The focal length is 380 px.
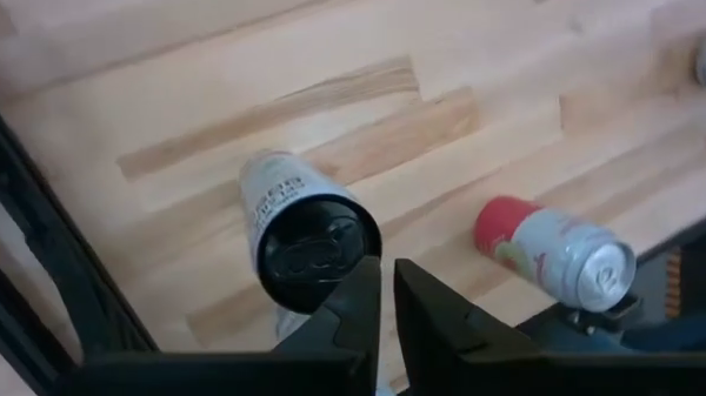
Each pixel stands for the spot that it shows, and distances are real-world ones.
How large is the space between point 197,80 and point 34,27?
0.094 metres

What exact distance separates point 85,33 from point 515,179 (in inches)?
14.35

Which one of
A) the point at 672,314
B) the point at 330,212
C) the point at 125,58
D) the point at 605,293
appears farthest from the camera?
the point at 672,314

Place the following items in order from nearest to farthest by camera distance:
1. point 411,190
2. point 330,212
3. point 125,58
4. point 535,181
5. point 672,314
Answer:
point 330,212 → point 125,58 → point 411,190 → point 535,181 → point 672,314

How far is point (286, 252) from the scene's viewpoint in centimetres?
15.4

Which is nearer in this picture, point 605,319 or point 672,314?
point 605,319

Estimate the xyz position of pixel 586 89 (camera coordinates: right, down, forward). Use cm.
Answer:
(23.1, -10.7, 37.6)

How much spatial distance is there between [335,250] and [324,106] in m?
0.169

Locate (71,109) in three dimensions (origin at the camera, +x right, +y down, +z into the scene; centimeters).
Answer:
(-18.3, -5.7, 24.6)

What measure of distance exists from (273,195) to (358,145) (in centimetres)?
15.3

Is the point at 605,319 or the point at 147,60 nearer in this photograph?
the point at 147,60

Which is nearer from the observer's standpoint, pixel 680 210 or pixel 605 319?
pixel 605 319

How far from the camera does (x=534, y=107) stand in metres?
0.360

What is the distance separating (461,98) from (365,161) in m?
0.103

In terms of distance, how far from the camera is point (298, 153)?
0.300 meters

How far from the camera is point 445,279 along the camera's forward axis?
14.76 inches

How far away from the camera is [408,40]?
0.307 meters

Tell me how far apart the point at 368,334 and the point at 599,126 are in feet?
1.397

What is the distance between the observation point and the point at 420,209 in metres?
0.348

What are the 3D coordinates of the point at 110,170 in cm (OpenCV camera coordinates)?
(-16.8, -1.9, 26.2)

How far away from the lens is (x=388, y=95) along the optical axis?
1.026 feet

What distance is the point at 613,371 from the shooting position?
0.034m

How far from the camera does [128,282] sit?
0.283 metres
